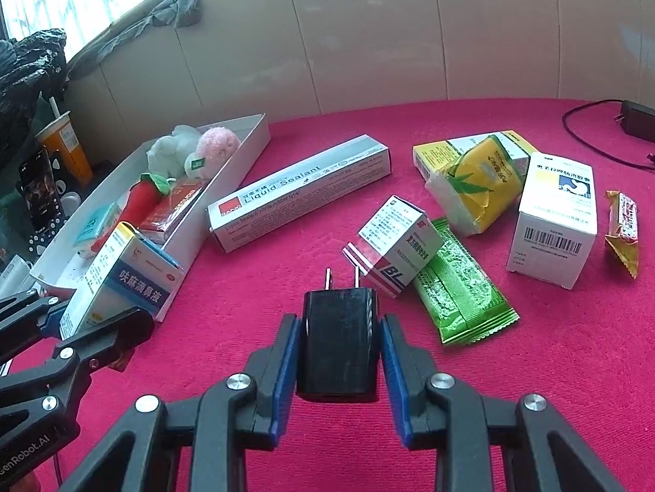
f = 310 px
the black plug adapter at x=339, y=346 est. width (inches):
1.1
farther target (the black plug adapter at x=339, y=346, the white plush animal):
white plush animal
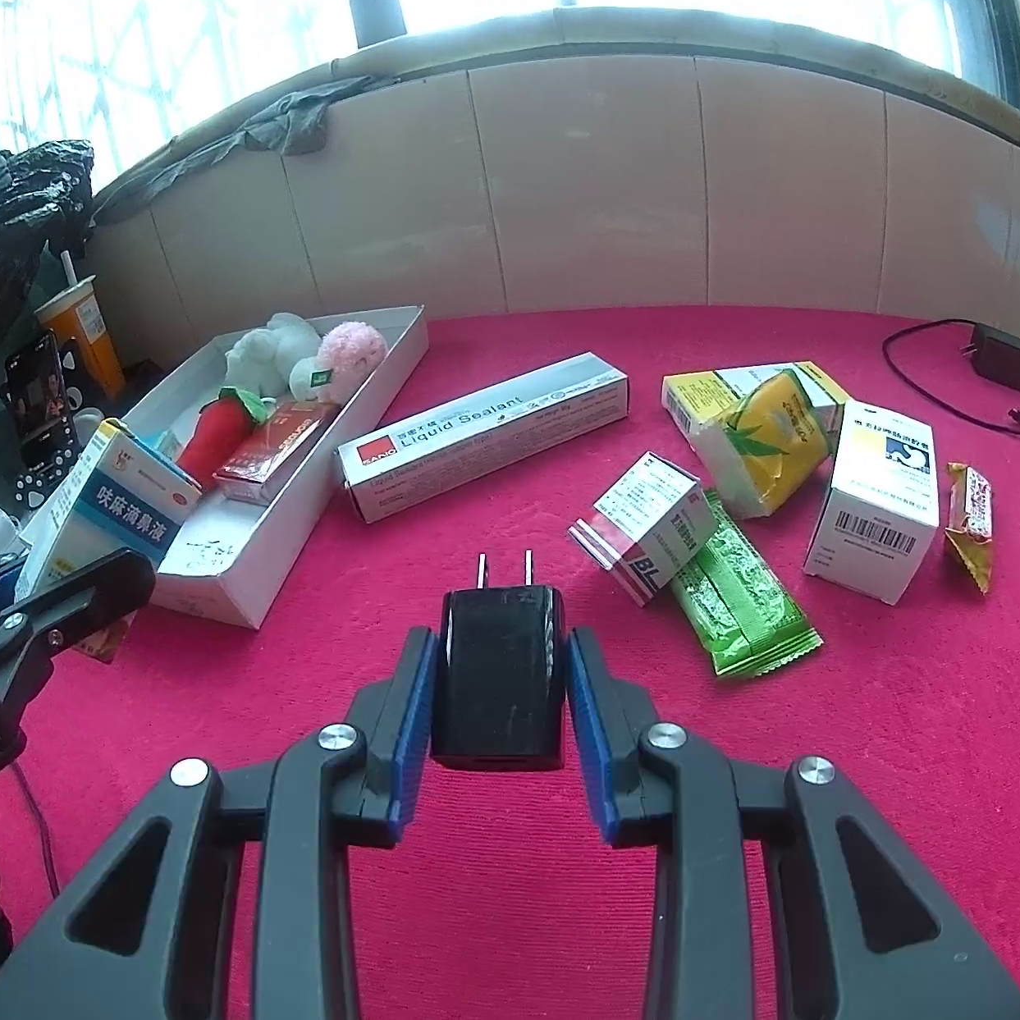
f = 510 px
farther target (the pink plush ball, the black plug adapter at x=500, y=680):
pink plush ball
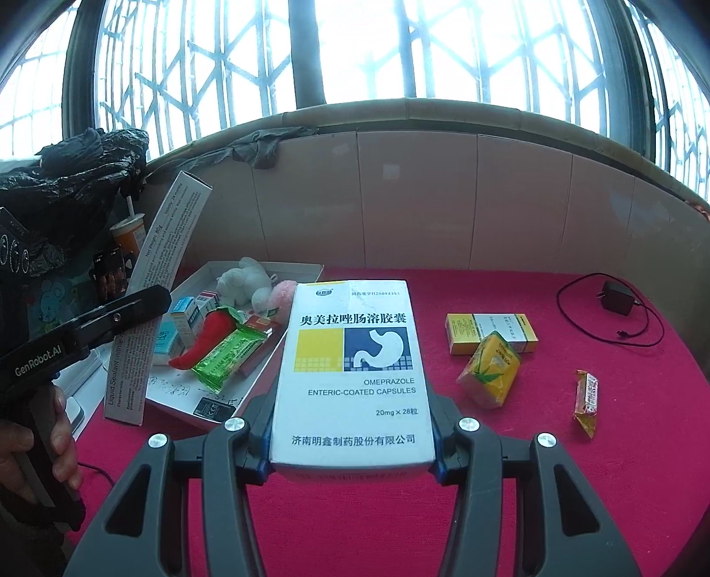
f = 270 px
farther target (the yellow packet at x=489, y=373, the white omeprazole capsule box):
yellow packet
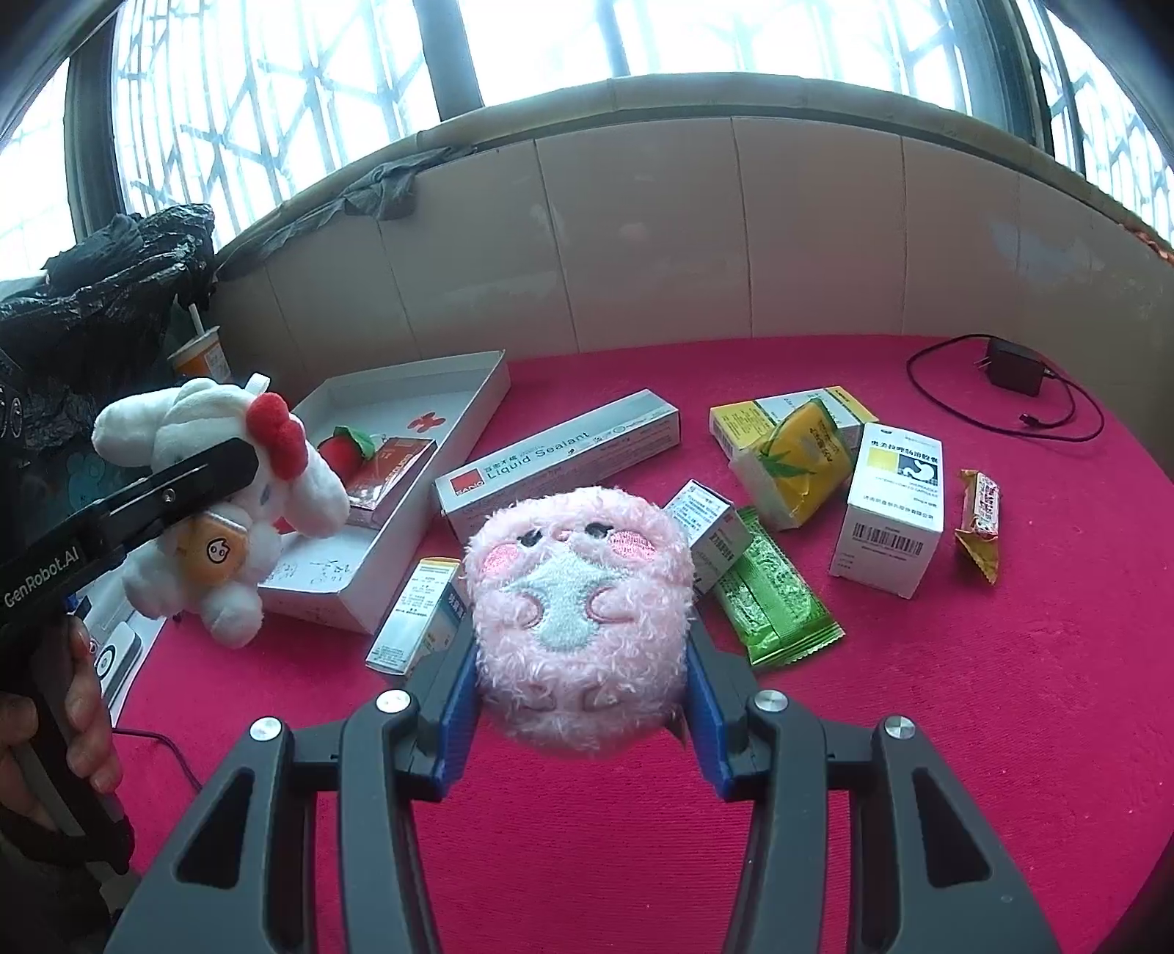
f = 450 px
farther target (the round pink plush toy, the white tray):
white tray
